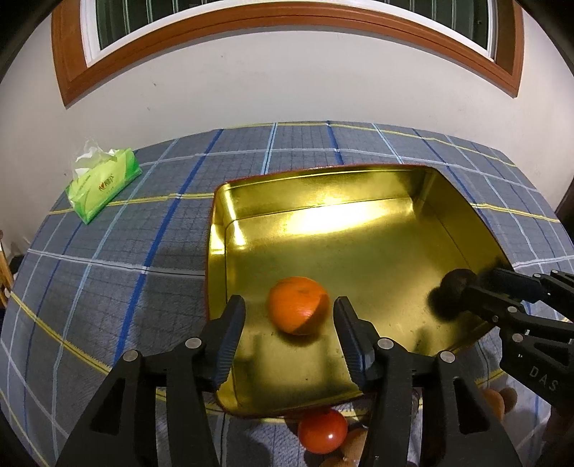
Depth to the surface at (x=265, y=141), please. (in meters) 0.340 m.
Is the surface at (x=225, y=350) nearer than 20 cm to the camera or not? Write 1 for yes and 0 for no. 1
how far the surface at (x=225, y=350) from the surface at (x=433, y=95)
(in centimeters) 71.8 cm.
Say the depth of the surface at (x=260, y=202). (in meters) 0.208 m.
